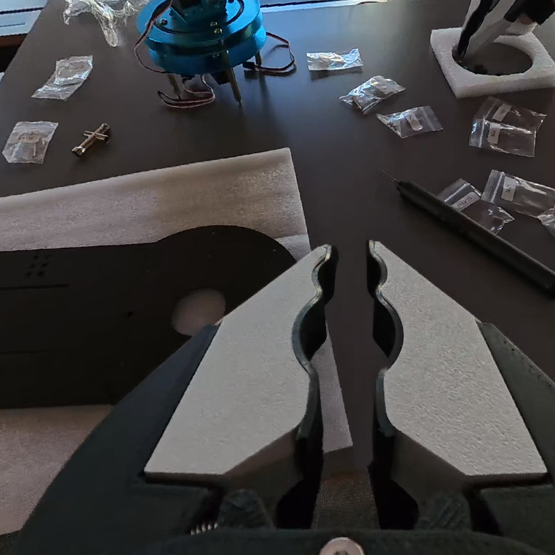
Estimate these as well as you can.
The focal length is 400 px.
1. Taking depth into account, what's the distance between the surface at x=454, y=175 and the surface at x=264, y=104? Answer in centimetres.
22.2 centimetres
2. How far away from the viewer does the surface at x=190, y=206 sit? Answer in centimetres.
37.9 centimetres
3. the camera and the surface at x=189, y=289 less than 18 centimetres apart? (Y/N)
N
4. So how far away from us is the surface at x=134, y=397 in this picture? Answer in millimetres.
84 millimetres
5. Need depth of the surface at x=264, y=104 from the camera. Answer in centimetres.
45.0 centimetres
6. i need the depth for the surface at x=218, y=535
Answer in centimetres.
5.5 centimetres
